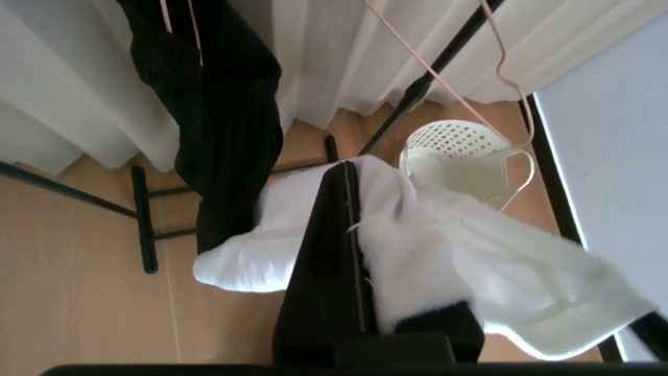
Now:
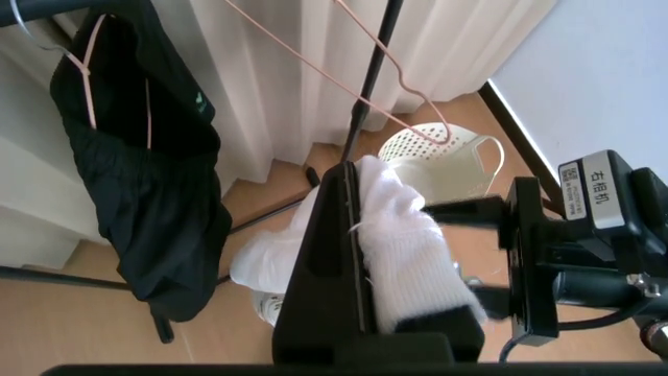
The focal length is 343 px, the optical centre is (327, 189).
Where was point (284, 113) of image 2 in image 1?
[322, 72]
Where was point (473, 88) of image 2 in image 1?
[515, 97]
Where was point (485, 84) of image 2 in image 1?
[529, 95]
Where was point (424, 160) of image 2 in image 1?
[446, 157]
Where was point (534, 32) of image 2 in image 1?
[600, 53]
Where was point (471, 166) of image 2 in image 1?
[495, 175]
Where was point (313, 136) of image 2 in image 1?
[341, 102]
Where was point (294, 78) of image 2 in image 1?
[346, 38]
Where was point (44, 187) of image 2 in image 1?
[57, 88]
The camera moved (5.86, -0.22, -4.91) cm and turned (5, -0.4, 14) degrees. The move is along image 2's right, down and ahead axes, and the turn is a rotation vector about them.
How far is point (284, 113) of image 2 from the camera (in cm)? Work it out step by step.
In image 1: (322, 72)
Lens distortion: small
Corrected for the turn = (322, 72) rotated by (-5, 0.4, -14) degrees = (301, 109)
Disparity in x = 301 - 284 = 17 px
Pixels from centre = 301 - 327 = -26 px
Depth = (focal length × move right - pixels from centre × move ahead) / disparity = (343 × 5.86 - (-26) × (-4.91)) / 17 = (2009.98 - 127.66) / 17 = 1882.32 / 17 = 110.7 cm
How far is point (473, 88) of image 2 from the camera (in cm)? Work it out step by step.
In image 1: (515, 97)
Lens distortion: small
Corrected for the turn = (515, 97) rotated by (-5, 0.4, -14) degrees = (490, 86)
Disparity in x = 490 - 473 = 17 px
Pixels from centre = 490 - 327 = 163 px
Depth = (focal length × move right - pixels from centre × move ahead) / disparity = (343 × 5.86 - 163 × (-4.91)) / 17 = (2009.98 - (-800.33)) / 17 = 2810.31 / 17 = 165.3 cm
